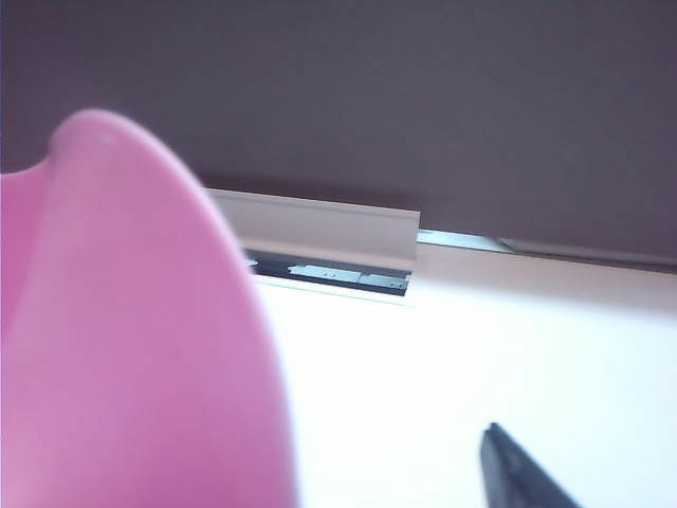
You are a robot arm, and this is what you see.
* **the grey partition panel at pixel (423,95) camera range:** 19.7 inches
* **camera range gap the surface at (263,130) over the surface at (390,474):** 11.2 inches
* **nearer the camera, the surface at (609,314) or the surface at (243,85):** the surface at (609,314)
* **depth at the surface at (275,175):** 22.5 inches
